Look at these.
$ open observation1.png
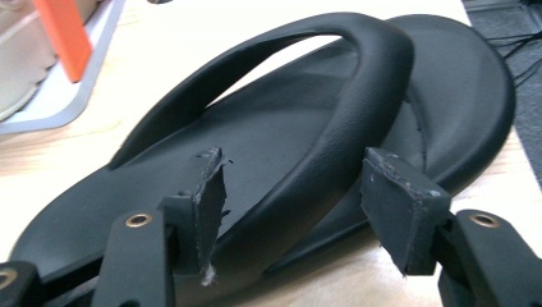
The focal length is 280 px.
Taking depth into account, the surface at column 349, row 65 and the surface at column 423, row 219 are 0.119 m apart.
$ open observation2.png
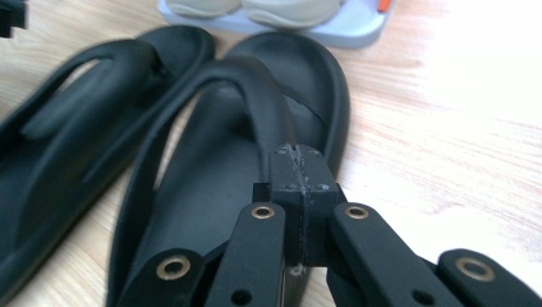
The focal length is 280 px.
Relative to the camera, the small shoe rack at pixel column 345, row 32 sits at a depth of 0.221 m.
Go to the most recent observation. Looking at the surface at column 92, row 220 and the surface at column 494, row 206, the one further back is the surface at column 92, row 220.
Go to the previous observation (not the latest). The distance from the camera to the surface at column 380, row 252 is 0.134 m.
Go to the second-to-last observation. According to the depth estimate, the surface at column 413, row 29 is 0.174 m from the camera.
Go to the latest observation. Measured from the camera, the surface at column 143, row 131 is 0.209 m away.
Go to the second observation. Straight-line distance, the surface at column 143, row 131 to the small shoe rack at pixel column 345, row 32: 0.175 m.
